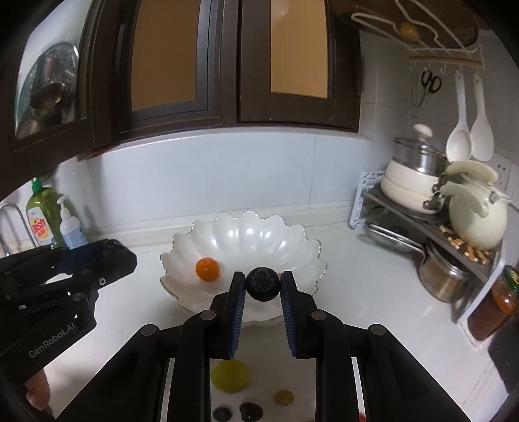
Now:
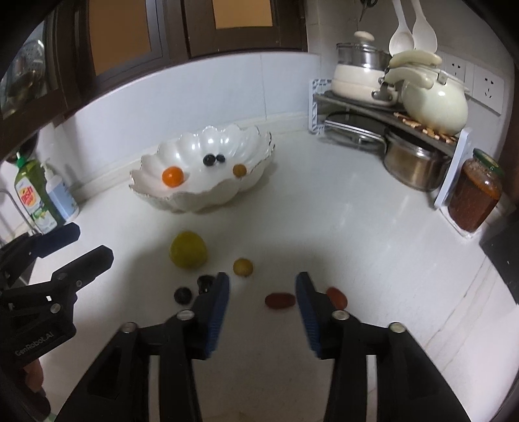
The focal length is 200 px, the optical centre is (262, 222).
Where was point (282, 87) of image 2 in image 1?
[330, 175]
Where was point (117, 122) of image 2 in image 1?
[148, 180]
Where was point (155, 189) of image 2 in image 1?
[186, 277]
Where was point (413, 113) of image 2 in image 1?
[457, 228]
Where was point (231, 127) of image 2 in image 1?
[274, 219]
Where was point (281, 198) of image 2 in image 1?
hidden
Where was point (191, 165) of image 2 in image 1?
[227, 255]
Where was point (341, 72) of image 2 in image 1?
[394, 172]
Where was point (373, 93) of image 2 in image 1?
[424, 203]
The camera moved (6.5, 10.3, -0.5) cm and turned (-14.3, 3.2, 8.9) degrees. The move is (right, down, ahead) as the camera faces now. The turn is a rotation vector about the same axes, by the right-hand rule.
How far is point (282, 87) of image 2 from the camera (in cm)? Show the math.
In image 1: (330, 175)
Lens distortion: too large to triangulate
Depth ≈ 45.1 cm
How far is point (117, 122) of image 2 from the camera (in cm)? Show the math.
In image 1: (148, 180)
Lens distortion: too large to triangulate
Depth ≈ 34.7 cm
